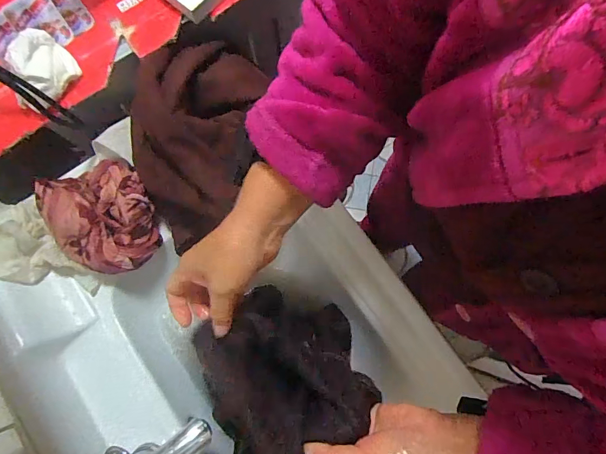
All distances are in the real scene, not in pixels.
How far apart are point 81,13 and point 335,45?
0.443 m

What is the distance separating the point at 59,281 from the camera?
1.755ft

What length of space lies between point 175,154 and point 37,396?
358mm

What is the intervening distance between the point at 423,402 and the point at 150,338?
0.395 metres

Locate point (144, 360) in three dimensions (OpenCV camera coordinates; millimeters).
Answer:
(-230, 193, 546)

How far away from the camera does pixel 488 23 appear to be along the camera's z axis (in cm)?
15.7

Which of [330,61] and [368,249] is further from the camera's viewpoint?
[368,249]

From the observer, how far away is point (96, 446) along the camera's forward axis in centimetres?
48.0

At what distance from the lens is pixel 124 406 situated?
1.681 feet

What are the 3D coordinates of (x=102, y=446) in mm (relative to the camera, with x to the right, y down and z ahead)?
(-256, 280, 480)

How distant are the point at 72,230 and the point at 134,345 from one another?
0.185 m

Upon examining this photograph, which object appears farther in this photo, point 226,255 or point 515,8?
point 226,255

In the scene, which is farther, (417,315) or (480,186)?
(417,315)

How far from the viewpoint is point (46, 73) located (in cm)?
48.3

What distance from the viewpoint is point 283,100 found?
29.5cm

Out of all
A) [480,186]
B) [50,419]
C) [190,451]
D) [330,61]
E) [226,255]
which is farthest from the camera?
[50,419]

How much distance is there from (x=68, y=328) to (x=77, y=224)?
0.495 feet

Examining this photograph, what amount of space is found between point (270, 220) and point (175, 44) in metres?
0.330

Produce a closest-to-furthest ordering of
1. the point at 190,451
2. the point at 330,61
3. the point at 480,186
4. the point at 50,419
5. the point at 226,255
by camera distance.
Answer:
the point at 480,186 → the point at 330,61 → the point at 226,255 → the point at 190,451 → the point at 50,419

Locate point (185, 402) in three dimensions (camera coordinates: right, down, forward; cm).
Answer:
(-17.1, 25.7, 54.9)

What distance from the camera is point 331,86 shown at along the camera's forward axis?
0.922 feet

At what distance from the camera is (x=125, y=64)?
0.499 metres

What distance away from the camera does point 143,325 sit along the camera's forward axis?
566 mm
